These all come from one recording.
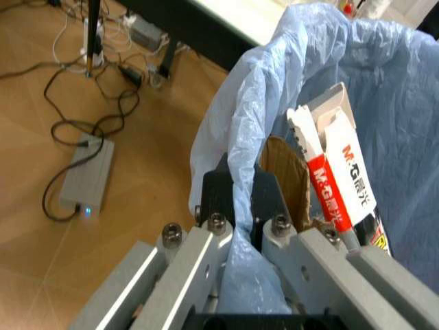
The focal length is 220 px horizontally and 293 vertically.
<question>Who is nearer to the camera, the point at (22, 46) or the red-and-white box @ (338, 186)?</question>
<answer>The red-and-white box @ (338, 186).</answer>
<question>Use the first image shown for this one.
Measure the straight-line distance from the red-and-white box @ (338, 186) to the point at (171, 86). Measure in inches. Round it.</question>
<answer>About 55 in.</answer>
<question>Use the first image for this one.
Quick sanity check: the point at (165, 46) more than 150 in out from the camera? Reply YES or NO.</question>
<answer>NO.</answer>
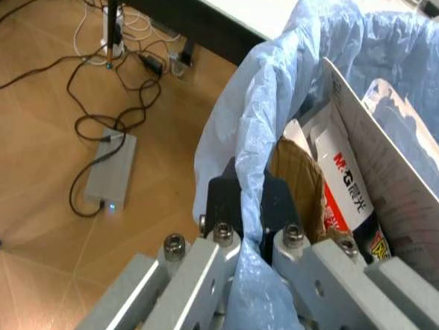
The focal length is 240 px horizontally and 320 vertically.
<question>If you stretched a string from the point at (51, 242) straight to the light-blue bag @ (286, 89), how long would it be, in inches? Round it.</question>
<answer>About 36 in.</answer>
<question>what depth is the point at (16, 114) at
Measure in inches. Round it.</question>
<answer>About 38 in.</answer>
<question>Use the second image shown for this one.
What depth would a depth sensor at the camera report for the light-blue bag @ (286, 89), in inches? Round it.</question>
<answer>About 5 in.</answer>
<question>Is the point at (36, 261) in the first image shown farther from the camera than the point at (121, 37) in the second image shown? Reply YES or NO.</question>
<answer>NO.</answer>
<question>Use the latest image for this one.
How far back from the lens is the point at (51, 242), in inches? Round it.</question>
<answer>About 31 in.</answer>
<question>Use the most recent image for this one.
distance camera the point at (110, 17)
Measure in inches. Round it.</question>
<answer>About 42 in.</answer>
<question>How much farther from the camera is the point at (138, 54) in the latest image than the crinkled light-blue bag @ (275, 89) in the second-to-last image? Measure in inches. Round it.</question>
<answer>49 in.</answer>
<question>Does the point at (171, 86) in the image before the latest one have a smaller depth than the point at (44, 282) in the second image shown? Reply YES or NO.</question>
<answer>NO.</answer>
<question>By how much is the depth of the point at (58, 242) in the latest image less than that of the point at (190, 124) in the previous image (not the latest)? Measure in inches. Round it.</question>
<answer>21 in.</answer>
